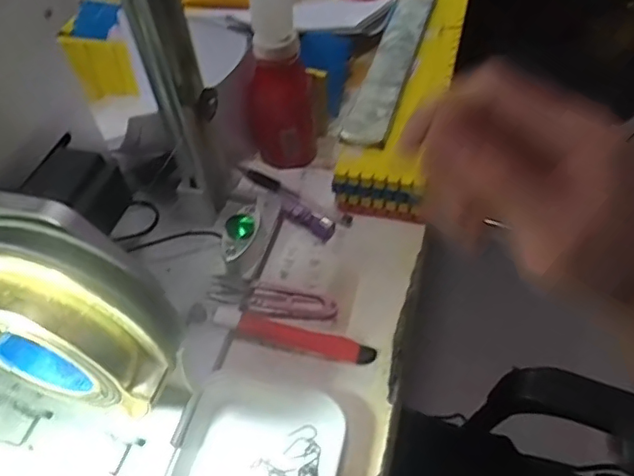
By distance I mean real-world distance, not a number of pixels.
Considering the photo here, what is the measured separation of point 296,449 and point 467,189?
21.9 centimetres

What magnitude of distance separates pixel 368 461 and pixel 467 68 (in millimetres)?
978

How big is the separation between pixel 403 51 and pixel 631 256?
1.185 feet

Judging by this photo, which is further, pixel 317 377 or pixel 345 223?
pixel 345 223

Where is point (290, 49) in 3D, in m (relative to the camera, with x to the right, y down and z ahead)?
(-0.023, -0.161, 0.476)

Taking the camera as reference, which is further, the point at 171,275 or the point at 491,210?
the point at 171,275

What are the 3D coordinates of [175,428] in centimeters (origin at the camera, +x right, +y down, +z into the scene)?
(-9.0, 12.1, 36.3)

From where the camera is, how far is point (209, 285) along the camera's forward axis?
0.45m

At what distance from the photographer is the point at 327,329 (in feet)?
1.47

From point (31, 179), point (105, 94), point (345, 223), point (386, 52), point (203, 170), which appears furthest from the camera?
point (105, 94)

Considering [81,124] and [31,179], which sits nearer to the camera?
[31,179]

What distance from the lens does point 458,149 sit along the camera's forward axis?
0.826 ft

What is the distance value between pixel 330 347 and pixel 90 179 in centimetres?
21.9

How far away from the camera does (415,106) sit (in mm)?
540

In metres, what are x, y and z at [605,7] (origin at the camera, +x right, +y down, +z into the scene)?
(0.464, -0.371, 0.906)

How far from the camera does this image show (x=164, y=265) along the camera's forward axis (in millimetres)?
466

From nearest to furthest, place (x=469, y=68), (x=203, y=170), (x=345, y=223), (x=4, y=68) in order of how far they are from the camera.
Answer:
(x=4, y=68) < (x=203, y=170) < (x=345, y=223) < (x=469, y=68)

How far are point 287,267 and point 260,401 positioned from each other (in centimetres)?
12.3

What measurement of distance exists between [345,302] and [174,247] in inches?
5.86

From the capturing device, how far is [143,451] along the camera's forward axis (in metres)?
0.36

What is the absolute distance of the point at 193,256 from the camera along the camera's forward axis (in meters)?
0.46

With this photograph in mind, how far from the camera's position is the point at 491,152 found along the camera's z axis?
24.9cm

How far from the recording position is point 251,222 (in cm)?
45.8
